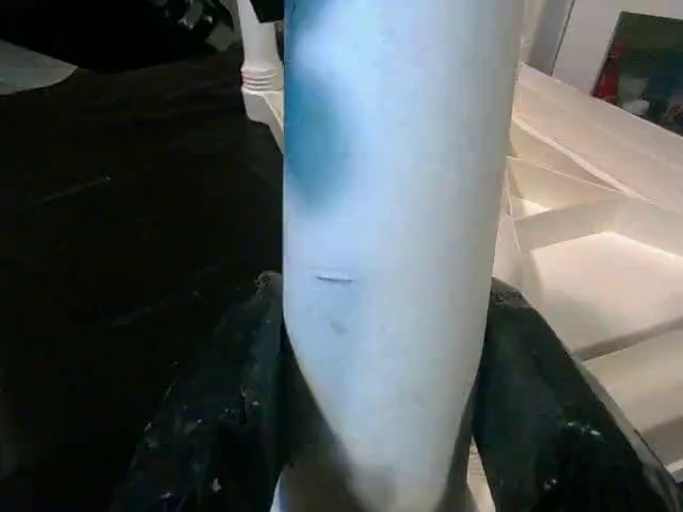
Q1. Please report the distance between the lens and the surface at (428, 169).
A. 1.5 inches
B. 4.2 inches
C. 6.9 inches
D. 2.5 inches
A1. D

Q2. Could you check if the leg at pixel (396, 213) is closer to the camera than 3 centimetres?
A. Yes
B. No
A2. B

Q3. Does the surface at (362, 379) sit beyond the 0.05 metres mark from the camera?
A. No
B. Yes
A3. B

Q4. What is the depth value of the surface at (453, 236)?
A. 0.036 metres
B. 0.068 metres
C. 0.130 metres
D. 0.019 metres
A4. B

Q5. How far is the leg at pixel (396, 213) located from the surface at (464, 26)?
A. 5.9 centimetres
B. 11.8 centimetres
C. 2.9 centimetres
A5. C

